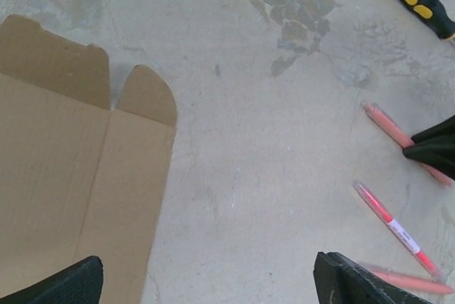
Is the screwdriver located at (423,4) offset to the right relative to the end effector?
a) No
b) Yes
b
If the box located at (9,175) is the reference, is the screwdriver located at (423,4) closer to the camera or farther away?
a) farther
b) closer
a
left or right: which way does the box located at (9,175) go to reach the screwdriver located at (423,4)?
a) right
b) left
a
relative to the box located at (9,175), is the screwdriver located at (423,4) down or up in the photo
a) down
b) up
b
